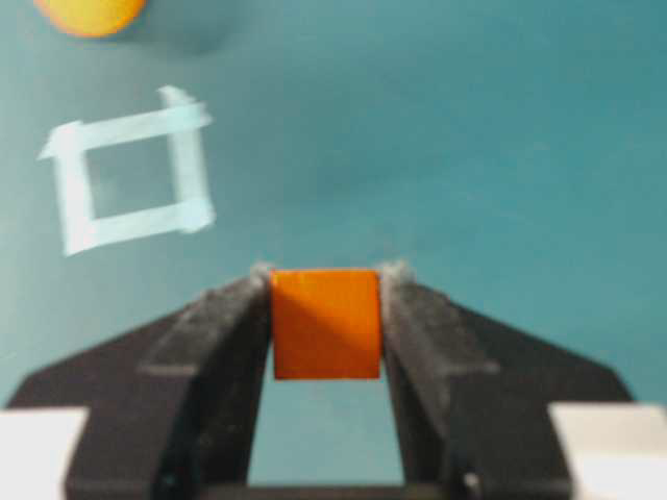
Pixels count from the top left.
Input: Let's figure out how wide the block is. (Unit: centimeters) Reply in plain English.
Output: The width across the block works out to 2.4 cm.
